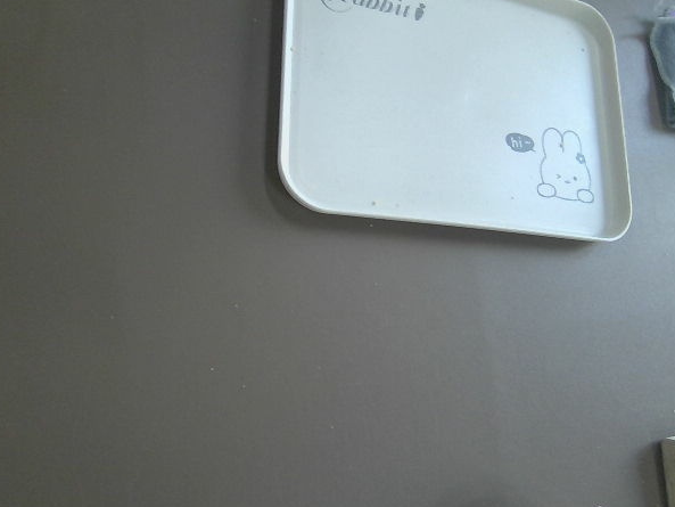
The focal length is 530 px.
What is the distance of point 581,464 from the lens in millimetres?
391

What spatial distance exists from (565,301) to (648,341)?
3.58 inches

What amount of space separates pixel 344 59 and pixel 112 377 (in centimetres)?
26.1

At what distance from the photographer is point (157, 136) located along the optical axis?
1.064 ft

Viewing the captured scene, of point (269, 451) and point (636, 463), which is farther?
point (636, 463)

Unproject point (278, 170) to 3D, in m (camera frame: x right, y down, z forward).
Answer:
(-0.039, -0.055, 0.348)

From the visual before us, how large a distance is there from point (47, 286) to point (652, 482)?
45.5 centimetres

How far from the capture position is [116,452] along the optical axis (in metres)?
0.28

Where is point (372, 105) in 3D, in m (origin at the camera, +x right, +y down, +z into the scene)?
(0.026, -0.107, 0.384)

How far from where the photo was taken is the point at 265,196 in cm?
34.2

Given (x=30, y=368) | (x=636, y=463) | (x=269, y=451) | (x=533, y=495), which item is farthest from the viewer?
(x=636, y=463)

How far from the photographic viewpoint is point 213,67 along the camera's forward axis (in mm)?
346

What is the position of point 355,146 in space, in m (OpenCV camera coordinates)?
(0.013, -0.075, 0.372)

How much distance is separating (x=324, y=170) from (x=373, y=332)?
11.4 centimetres

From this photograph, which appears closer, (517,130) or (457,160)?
(457,160)

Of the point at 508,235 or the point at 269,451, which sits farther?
the point at 508,235

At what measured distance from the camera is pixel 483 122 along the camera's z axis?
1.372 ft

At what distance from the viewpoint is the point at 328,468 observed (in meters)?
0.32

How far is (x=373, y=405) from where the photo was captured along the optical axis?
13.44 inches

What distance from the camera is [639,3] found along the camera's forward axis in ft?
1.71

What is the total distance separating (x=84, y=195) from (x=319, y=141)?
151 mm

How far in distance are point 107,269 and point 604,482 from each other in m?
0.38

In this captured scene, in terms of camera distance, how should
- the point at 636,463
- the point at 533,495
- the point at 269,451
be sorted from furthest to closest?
the point at 636,463, the point at 533,495, the point at 269,451
